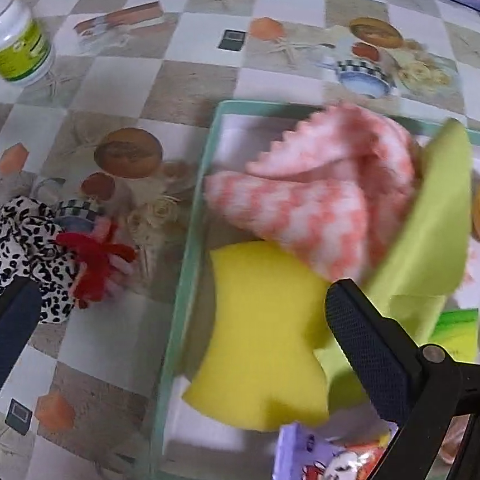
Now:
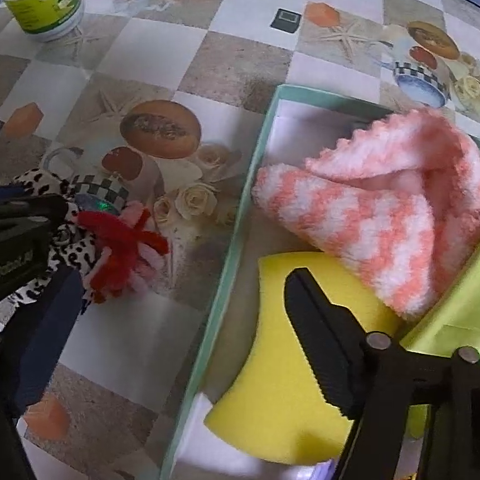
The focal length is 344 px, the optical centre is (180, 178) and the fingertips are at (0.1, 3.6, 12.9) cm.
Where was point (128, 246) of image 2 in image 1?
[100, 258]
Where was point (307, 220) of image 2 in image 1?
[246, 215]
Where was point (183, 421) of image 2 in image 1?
[165, 402]
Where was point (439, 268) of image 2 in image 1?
[376, 242]
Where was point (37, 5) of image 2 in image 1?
[12, 57]
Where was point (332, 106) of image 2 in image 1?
[270, 113]
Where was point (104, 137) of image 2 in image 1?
[81, 166]
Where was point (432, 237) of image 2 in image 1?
[365, 215]
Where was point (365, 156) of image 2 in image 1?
[298, 153]
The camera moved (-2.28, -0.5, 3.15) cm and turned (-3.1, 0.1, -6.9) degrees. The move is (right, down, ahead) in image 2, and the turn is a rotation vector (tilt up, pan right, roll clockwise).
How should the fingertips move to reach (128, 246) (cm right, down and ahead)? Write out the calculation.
In image 1: (100, 258)
Lens distortion: too large to triangulate
Depth by eye: about 16.2 cm
Right of the camera = (x - centre x) * depth / focal length = (128 - 180) * 16.2 / 344 = -2.4 cm
Down from the camera = (y - centre y) * depth / focal length = (246 - 178) * 16.2 / 344 = 3.2 cm
Offset = (right, down, depth) - fingertips = (-2.4, 3.2, 16.2) - (0.1, 3.6, 12.9) = (-2.5, -0.4, 3.3) cm
Between the fingers? no
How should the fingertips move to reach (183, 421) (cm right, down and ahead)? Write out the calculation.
In image 1: (165, 402)
Lens distortion: too large to triangulate
Depth by eye: about 13.1 cm
Right of the camera: about 0.2 cm
Down from the camera: about 11.3 cm
Offset = (right, down, depth) - fingertips = (0.2, 11.3, 13.1) - (0.1, 3.6, 12.9) = (0.1, 7.7, 0.2) cm
Between the fingers? no
